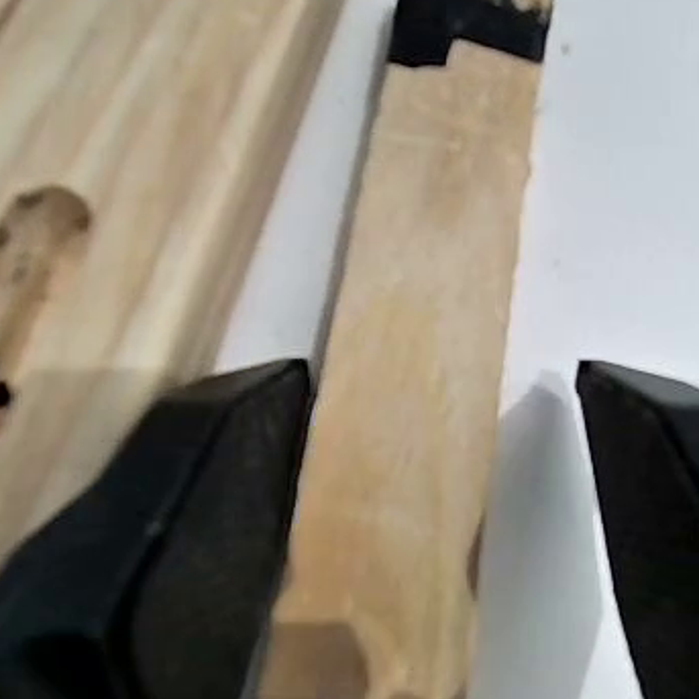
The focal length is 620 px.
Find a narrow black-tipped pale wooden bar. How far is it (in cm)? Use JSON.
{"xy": [451, 186], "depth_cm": 10.3}
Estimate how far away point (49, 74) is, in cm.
10.6
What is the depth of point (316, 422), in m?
0.089
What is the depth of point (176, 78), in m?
0.107
